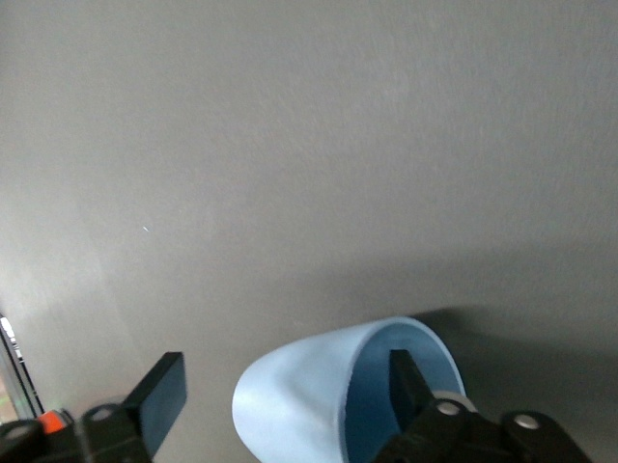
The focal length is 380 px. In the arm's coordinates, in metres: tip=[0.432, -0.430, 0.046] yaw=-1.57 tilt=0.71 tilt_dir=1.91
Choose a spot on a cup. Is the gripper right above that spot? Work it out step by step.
Cup: at (299, 410)
Spot straight below the gripper: (288, 376)
Offset right in the picture ~ 0.018 m
Offset up in the picture ~ 0.001 m
Picture right, in the arm's axes = (cos(yaw), sin(yaw)) = (cos(-1.57), sin(-1.57)) = (0.001, -1.000)
Picture up, in the arm's axes = (-sin(yaw), cos(yaw)) = (1.000, 0.001)
Move = offset right * picture right + offset up * picture up = 0.018 * (0.001, -1.000) + 0.001 * (1.000, 0.001) = (0.001, -0.018) m
New position = tip + move = (0.432, -0.430) + (0.001, -0.018) = (0.433, -0.448) m
Distance to move = sqrt(0.001**2 + (-0.018)**2) = 0.018 m
Lined up (within 0.02 m)? 0.018 < 0.02, so yes
